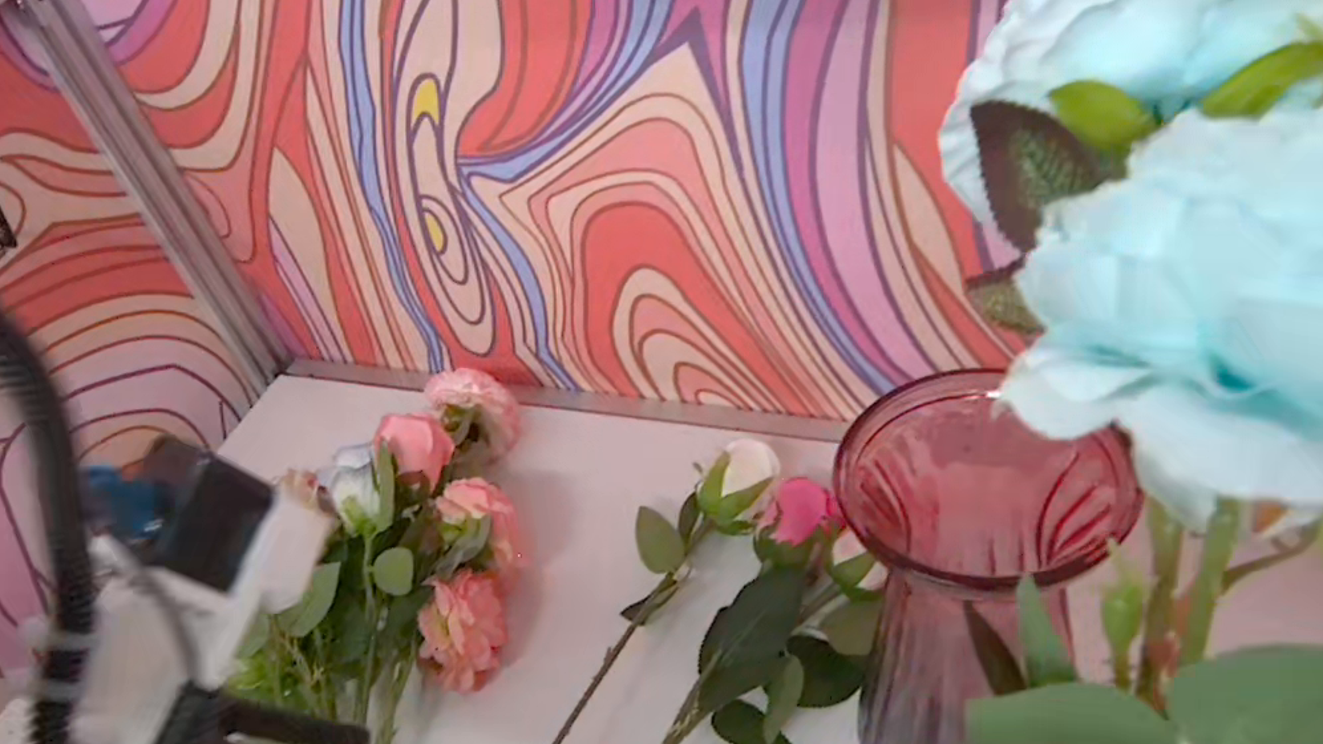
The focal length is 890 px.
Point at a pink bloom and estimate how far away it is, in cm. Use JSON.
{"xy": [461, 617], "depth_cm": 55.1}
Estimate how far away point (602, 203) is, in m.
0.634
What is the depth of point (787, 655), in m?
0.500
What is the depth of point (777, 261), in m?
0.603
